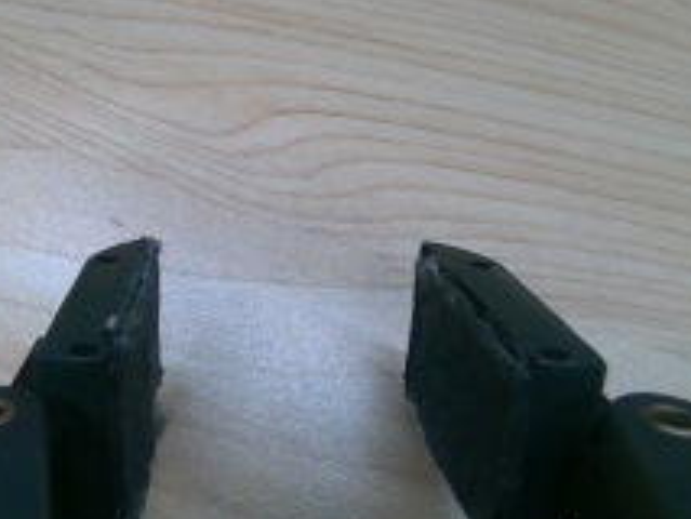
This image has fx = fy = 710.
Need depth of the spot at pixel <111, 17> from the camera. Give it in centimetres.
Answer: around 15.1 centimetres
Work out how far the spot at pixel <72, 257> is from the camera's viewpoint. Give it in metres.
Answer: around 0.119 metres
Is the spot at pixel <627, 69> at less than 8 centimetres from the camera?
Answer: no
